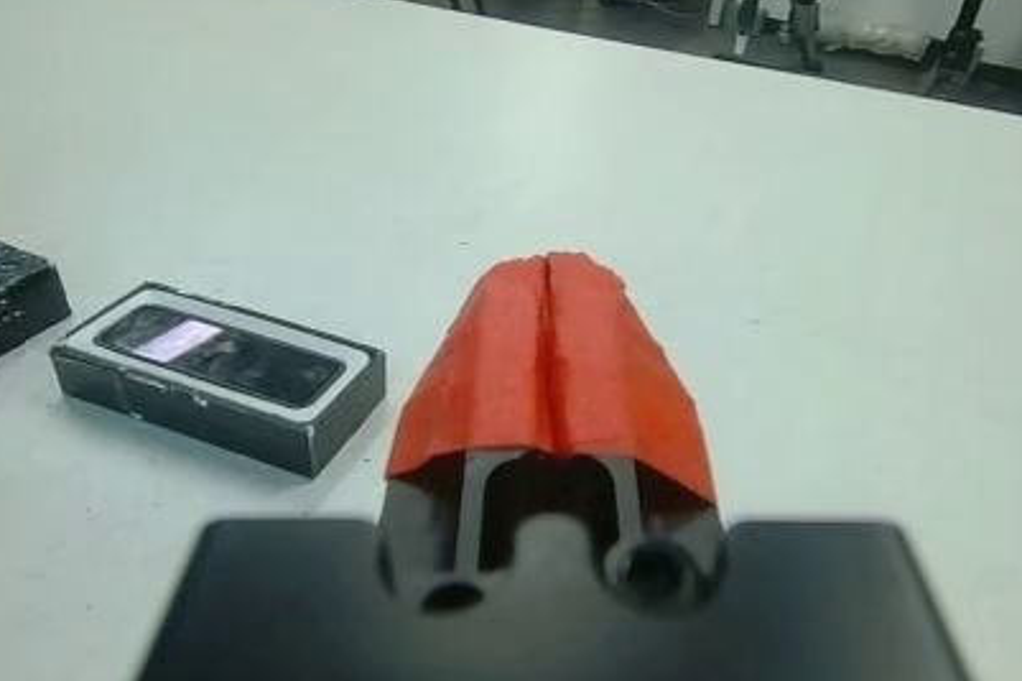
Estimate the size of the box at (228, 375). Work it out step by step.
Physical size: about 10.5 cm
Edge pixels: (81, 326), (362, 420)
Size in pixels = sqrt((362 - 81)^2 + (420 - 326)^2) = 296 px
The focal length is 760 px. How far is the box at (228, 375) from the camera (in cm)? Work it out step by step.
Depth = focal length * physical size / size in pixels = 760 * 10.5 / 296 = 27.0 cm
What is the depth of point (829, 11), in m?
3.151
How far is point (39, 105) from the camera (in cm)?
47.6
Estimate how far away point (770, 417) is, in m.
0.291
